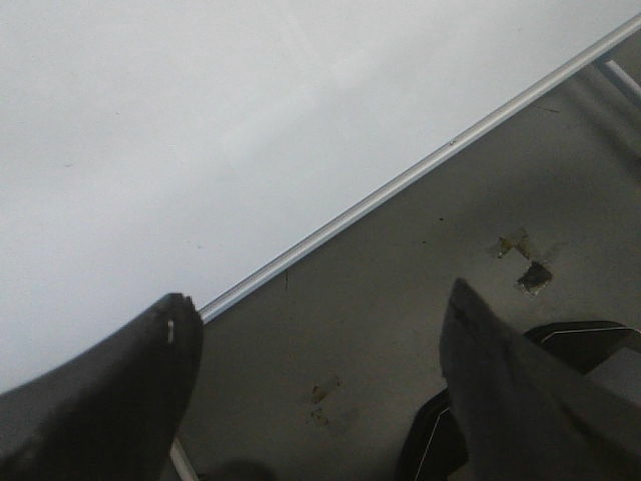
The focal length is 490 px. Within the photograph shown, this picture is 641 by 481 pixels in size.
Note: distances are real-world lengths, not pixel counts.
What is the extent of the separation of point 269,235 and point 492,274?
30.50 inches

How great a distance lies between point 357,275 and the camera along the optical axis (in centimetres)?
110.3

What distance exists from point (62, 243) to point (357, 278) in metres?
0.807

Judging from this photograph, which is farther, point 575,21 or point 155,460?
point 575,21

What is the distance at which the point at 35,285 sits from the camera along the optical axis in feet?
1.168

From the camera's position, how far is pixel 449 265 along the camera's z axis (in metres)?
1.087

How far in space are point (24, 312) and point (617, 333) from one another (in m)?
0.921

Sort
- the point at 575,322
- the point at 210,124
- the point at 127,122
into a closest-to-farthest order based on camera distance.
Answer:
the point at 127,122 < the point at 210,124 < the point at 575,322

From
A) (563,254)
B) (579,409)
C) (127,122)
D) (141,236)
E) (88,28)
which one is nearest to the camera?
(579,409)

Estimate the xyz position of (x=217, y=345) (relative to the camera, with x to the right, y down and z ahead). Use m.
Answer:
(-0.229, 0.281, 1.089)

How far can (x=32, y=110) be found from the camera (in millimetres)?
295

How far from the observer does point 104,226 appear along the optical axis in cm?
35.5

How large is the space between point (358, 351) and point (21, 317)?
78.2 centimetres

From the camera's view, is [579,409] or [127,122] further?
[127,122]

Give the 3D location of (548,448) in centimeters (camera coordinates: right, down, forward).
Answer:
(3.3, 3.4, 7.3)

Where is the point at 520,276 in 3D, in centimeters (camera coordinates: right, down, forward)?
(42.9, 12.5, 106.4)

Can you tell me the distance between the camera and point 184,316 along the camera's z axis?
105 mm

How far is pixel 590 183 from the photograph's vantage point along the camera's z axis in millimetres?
1109

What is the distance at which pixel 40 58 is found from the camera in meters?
0.282

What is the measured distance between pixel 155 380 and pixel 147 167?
0.276 metres

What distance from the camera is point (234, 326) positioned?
3.607 ft

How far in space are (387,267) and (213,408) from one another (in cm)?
48.0
